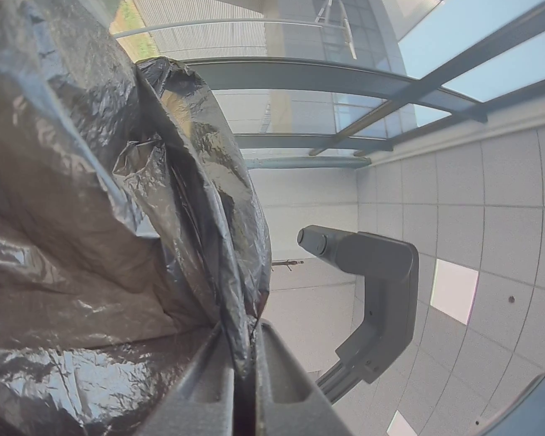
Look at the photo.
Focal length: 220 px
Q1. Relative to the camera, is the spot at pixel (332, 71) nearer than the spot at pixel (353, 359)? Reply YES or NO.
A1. NO

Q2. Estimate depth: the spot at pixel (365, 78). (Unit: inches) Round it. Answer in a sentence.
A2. From the lens, the spot at pixel (365, 78) is about 44 inches away.

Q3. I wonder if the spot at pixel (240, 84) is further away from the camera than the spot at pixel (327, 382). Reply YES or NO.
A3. YES

